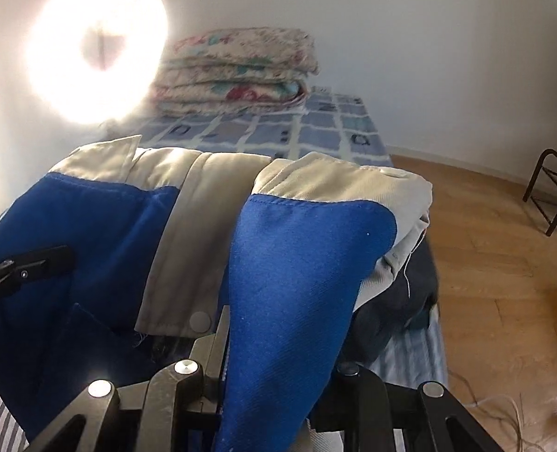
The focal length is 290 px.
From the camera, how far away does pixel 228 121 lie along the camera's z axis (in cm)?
101.1

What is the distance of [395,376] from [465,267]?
0.840 m

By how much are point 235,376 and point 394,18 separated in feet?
5.411

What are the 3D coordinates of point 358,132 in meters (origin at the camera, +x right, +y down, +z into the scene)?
(0.292, -0.340, 0.981)

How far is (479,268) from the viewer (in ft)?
3.015

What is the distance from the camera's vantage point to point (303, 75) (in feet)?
3.158

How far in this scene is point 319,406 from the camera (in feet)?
0.224

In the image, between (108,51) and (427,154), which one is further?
(427,154)

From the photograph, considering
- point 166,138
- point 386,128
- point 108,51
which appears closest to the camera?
point 108,51

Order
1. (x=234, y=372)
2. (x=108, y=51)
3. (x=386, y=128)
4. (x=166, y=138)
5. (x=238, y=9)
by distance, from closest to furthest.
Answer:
(x=234, y=372), (x=108, y=51), (x=166, y=138), (x=238, y=9), (x=386, y=128)

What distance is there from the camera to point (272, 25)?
124.1 centimetres

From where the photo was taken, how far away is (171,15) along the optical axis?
3.959 feet

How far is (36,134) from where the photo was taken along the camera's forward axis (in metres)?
0.552

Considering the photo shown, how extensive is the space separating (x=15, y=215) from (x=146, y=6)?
18.51 inches

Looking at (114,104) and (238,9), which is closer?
(114,104)

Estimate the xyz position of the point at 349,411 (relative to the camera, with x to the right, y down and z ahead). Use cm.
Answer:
(2.0, 4.9, 6.4)

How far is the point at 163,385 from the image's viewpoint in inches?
2.56

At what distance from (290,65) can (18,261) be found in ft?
3.311

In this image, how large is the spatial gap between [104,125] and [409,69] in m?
1.469

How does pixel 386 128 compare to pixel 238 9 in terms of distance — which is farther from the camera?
pixel 386 128

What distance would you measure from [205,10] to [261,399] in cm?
169.7

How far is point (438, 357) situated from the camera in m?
0.325

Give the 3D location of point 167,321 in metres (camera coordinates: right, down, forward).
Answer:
(-0.066, 0.057, 0.157)
